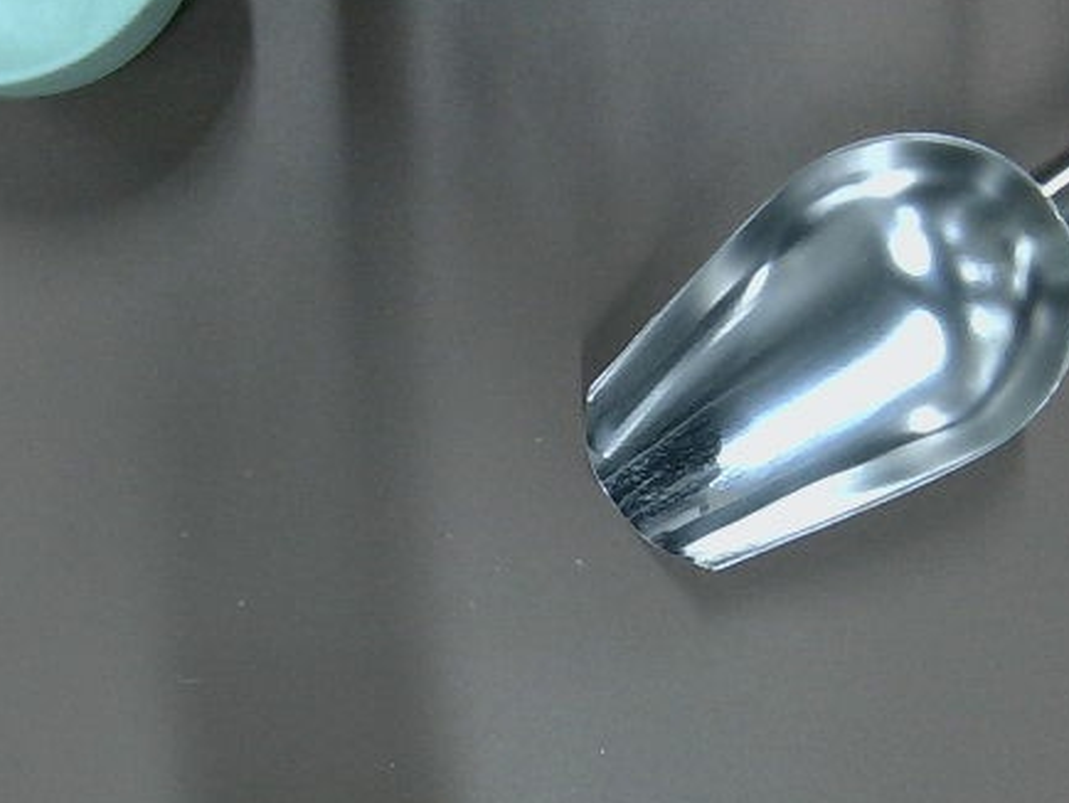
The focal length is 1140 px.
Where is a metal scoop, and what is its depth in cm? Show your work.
Pixel: (828, 353)
Opposite edges: (850, 146), (999, 445)
Apparent span = sqrt((999 - 850)^2 + (445 - 146)^2) = 334 px
Actual span: about 9.7 cm
Depth = focal length * actual span / apparent span = 1140 * 9.7 / 334 = 33.1 cm
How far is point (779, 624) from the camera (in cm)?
37.1
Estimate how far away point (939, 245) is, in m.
0.34
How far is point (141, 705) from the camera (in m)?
0.39
